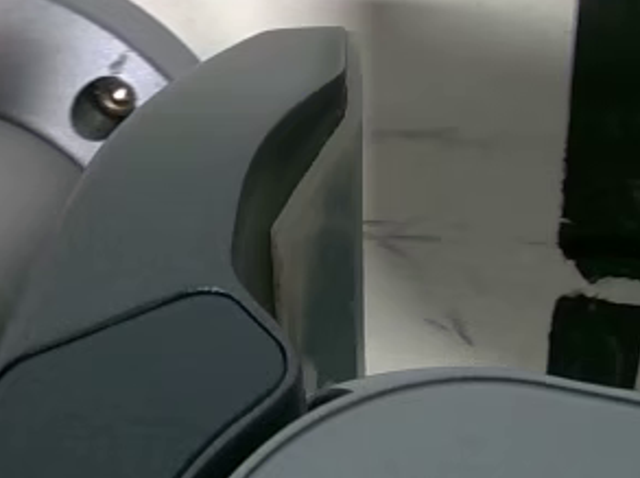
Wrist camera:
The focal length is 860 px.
how far is it the black strip @ (632,60) to point (612,193)
0.029 meters.

how far is it point (403,14) to point (429,302)
0.073 meters.

how far is it point (197,413) to point (411,151)
0.108 meters.

how far is it point (173,311) to point (440,302)
0.126 meters.

